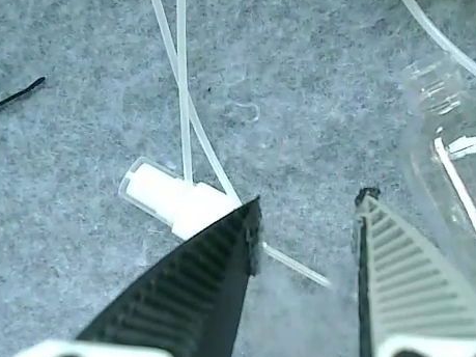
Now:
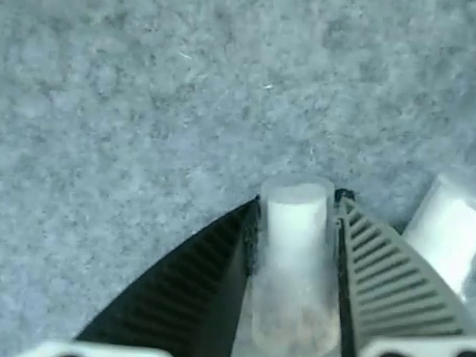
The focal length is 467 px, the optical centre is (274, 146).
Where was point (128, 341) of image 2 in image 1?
on the gripper
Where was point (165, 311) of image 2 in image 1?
on the gripper
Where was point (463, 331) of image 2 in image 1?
on the gripper
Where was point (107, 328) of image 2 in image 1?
on the gripper
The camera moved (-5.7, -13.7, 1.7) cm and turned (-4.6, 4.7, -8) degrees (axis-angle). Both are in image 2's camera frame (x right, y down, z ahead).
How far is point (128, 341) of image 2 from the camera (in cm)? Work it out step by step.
Same point in image 1: it moves with the camera, so can't triangulate
Estimated depth ≈ 8.2 cm
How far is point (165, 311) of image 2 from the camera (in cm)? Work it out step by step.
Same point in image 1: it moves with the camera, so can't triangulate
Estimated depth ≈ 9.1 cm
